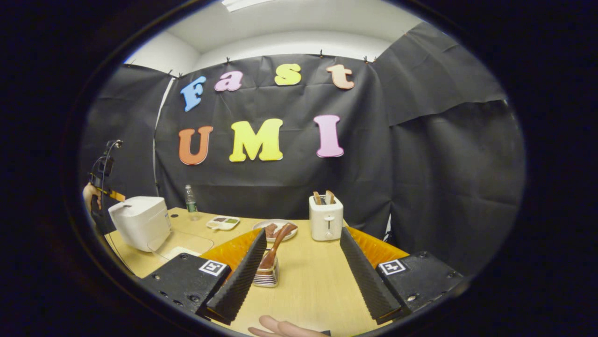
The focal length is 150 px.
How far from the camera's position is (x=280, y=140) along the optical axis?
91.3cm

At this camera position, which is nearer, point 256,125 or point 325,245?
point 325,245

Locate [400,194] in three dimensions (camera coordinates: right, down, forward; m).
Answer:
(0.631, 0.163, 0.785)

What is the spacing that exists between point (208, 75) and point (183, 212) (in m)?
1.265

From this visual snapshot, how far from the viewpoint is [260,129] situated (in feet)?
3.002

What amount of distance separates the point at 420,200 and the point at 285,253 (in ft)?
2.450

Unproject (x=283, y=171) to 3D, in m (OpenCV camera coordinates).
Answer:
(-0.104, -0.001, 0.905)

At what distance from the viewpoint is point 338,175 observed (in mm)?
901

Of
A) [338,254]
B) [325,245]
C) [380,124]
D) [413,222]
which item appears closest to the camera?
[338,254]

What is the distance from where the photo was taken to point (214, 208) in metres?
0.889

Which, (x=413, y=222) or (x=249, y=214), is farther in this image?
(x=249, y=214)

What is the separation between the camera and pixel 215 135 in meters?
0.881

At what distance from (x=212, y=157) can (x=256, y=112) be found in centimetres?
45.7

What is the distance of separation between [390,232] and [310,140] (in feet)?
3.054

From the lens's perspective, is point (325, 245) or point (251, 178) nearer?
point (325, 245)

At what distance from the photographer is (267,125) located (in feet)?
3.010

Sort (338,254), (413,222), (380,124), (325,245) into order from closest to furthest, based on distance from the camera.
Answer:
(338,254)
(325,245)
(413,222)
(380,124)

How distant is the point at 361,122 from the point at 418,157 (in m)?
0.450

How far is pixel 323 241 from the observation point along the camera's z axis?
21.15 inches

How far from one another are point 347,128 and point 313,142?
0.245 metres

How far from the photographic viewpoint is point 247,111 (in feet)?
2.973

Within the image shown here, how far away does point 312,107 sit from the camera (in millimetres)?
898

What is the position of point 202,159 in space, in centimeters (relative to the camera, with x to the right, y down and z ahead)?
(-68.2, -9.7, 87.1)
